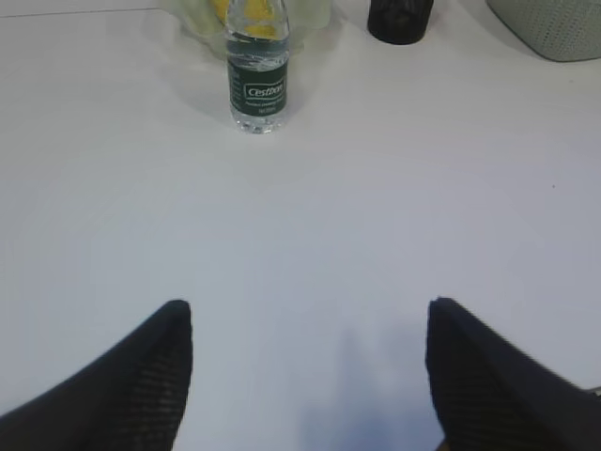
[request] Check whether the end effector's approach axis comes within 2 inches of the bottle at (257, 28). Yes or no?
[reply] No
[request] how far till the fingertips are even with the bottle at (257, 28)
I need it in inches.
[reply] 13.0
